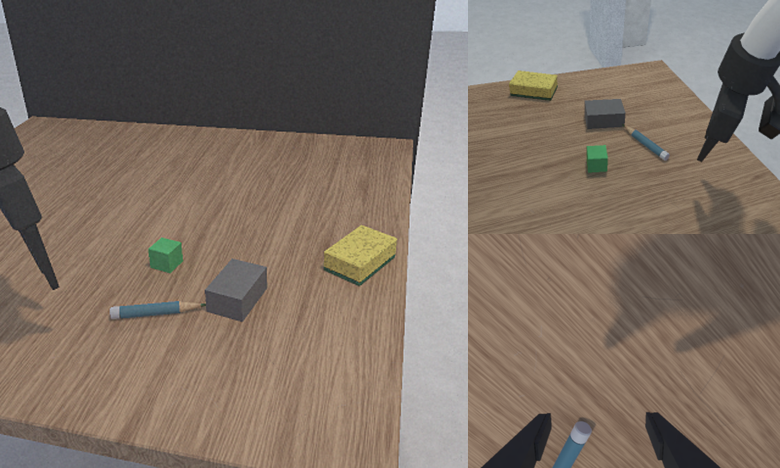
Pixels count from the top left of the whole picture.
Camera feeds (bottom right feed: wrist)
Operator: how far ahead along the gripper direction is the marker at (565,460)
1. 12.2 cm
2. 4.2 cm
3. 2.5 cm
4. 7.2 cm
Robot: 4
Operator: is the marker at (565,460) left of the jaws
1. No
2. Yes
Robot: 2
